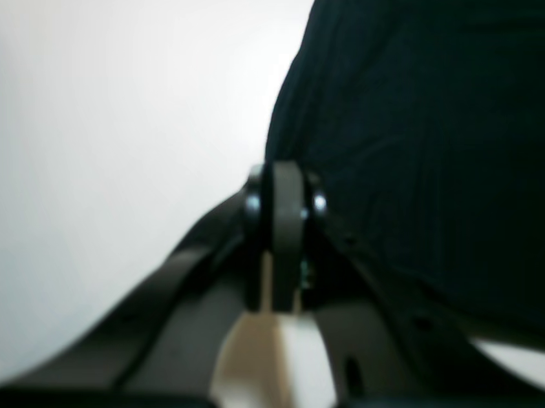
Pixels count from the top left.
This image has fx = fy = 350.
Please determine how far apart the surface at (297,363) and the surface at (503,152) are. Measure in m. 0.131 m.
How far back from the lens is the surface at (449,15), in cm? 17.7 cm.
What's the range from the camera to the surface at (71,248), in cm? 16.1 cm.
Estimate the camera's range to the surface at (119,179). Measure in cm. 16.7 cm.
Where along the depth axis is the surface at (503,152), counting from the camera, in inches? 6.2 in.
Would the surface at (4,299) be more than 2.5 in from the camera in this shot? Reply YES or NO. YES.
